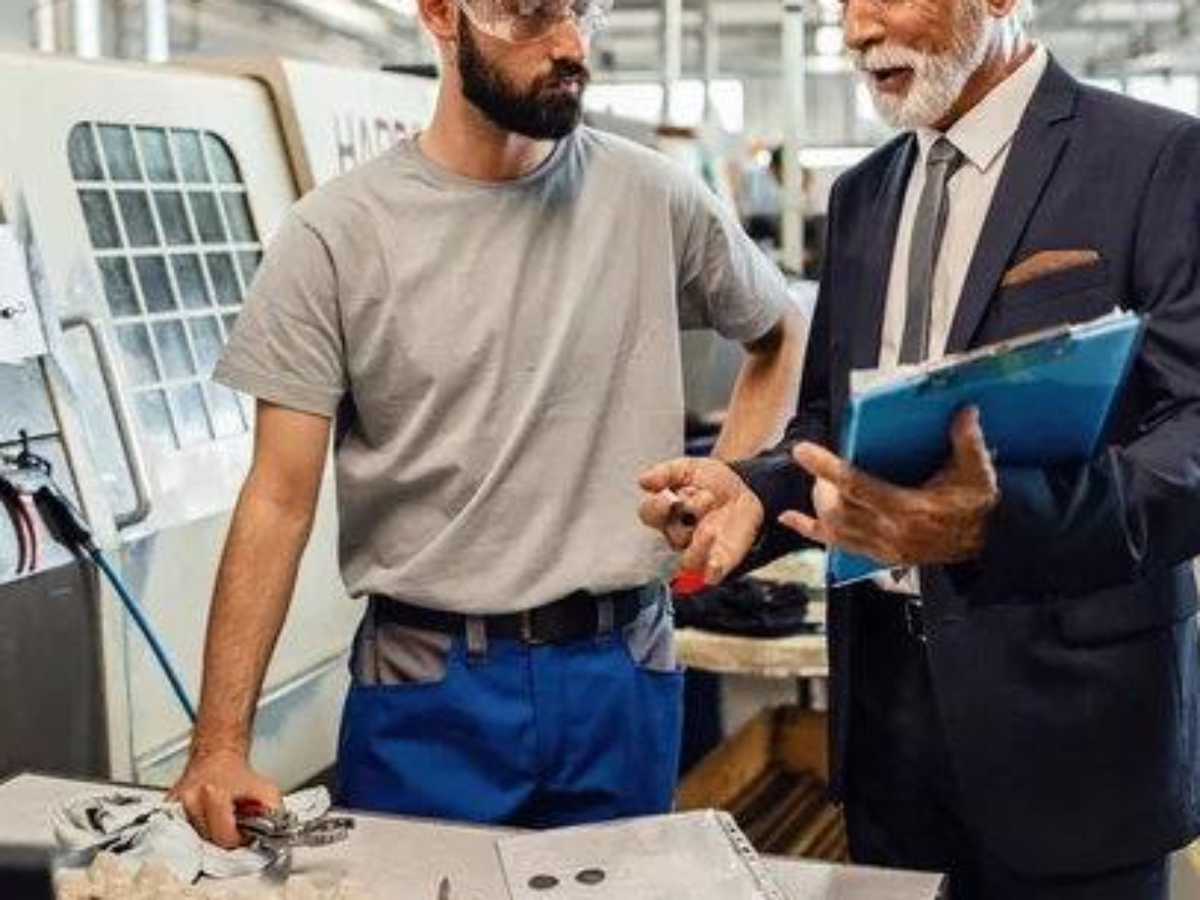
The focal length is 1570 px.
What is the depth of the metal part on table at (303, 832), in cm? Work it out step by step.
Edges: (239, 831), (354, 825)
True span: about 9.2 cm
Span in the image = sqrt((354 - 239)^2 + (831 - 825)^2) = 115 px
Distance from the camera = focal length * true span / span in the image = 1570 * 9.2 / 115 = 125.6 cm
